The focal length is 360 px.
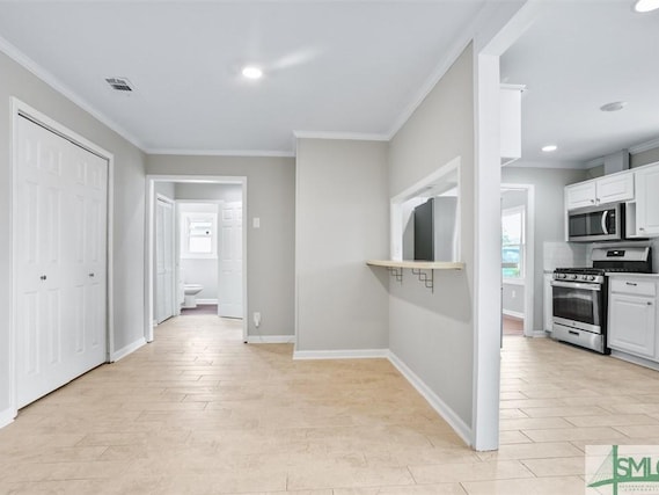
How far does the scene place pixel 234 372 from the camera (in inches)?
134

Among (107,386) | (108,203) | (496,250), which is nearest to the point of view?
(496,250)

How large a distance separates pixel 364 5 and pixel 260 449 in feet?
8.15

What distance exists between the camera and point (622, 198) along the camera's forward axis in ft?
13.5

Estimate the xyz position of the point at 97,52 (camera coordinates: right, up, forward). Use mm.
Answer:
(-1520, 1276, 2408)

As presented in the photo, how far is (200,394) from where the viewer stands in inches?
113

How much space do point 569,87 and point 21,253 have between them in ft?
13.9

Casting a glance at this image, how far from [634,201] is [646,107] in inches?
48.5

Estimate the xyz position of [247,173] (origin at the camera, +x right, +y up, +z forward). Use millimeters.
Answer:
(-1055, 950, 4684)

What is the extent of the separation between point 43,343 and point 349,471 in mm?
2473

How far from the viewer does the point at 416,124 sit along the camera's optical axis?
123 inches

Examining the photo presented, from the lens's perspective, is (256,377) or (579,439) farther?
(256,377)

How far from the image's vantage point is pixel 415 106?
311 cm

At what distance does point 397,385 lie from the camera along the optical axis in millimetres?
3086

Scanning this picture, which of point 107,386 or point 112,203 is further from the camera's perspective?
point 112,203

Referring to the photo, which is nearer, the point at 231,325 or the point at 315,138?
the point at 315,138

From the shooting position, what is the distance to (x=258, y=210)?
4.67 meters

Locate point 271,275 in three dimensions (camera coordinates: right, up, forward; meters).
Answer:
(-0.74, -0.36, 4.67)

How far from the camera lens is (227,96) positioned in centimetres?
304

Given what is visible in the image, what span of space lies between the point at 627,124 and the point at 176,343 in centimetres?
554

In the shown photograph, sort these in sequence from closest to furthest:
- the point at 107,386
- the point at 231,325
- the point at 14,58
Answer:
the point at 14,58, the point at 107,386, the point at 231,325

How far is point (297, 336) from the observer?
12.8 feet

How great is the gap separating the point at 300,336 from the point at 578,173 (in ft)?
14.8
